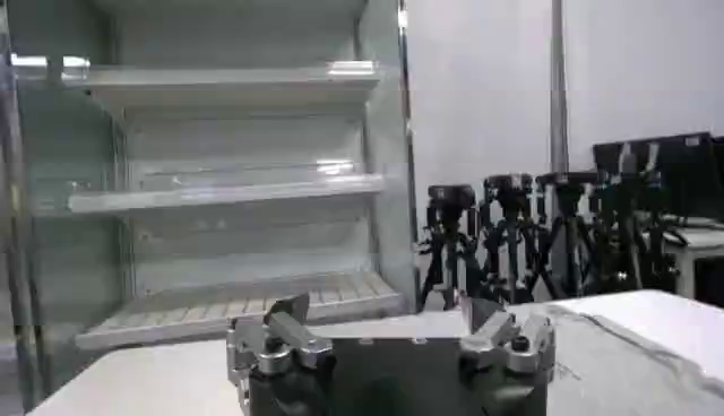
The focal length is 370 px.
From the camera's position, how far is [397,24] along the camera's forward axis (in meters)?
1.046

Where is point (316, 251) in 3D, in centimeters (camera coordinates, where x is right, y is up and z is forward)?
(-18.5, -15.2, 147.9)

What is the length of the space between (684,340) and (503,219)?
863 mm

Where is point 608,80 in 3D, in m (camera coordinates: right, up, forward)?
(1.331, 0.718, 2.011)

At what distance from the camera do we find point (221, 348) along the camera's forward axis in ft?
2.310

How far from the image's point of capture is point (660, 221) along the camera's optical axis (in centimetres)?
140.4

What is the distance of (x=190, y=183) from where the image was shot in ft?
4.479

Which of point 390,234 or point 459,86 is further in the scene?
point 459,86

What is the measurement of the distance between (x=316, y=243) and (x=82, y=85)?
0.885 m

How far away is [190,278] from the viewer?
1.389 m

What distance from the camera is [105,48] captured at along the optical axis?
1.303 m

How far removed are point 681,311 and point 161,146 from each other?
1.581 metres

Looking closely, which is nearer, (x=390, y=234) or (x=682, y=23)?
(x=390, y=234)

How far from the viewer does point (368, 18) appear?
1.351 meters

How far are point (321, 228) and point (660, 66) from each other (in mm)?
2109

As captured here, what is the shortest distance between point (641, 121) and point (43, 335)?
2.728m

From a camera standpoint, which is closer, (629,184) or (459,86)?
(629,184)

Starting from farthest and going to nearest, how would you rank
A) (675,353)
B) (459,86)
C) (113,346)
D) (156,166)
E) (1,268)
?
(459,86)
(156,166)
(113,346)
(1,268)
(675,353)

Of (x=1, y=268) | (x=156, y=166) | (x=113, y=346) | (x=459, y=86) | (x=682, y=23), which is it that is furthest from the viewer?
(x=682, y=23)

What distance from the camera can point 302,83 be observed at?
1174mm

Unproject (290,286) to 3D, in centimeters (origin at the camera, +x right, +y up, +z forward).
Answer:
(-26.3, -26.5, 134.7)

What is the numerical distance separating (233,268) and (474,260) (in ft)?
2.893

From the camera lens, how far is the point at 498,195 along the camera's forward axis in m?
1.449
